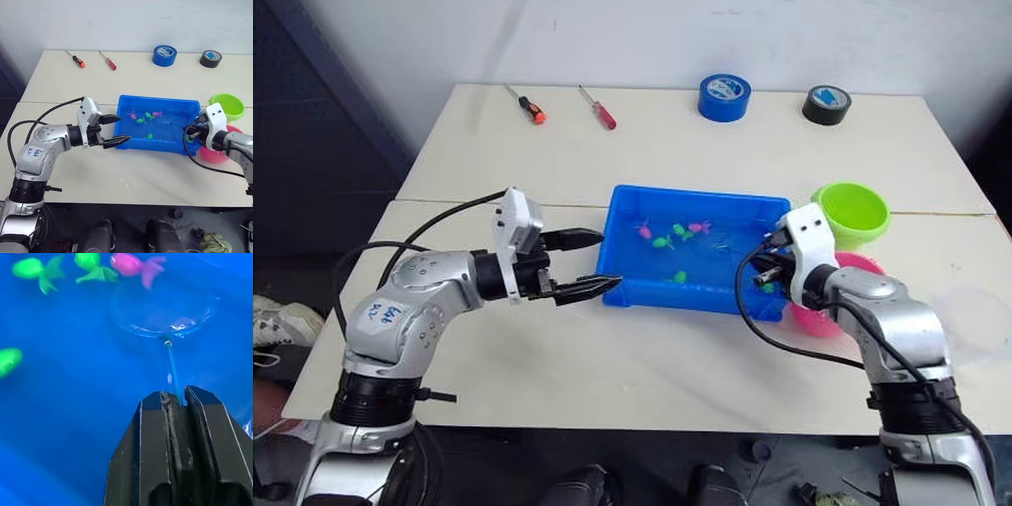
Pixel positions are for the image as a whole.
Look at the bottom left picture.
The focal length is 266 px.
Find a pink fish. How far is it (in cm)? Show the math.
Location: (131, 263)
Edge pixels: (112, 266), (158, 273)
Apparent size = sqrt((158 - 112)^2 + (273 - 266)^2) = 47 px
Real size: about 3.3 cm
Distance from the camera = focal length * real size / apparent size = 266 * 3.3 / 47 = 18.7 cm
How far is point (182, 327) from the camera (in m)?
0.17
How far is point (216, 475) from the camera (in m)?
0.06
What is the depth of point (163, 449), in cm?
6.1
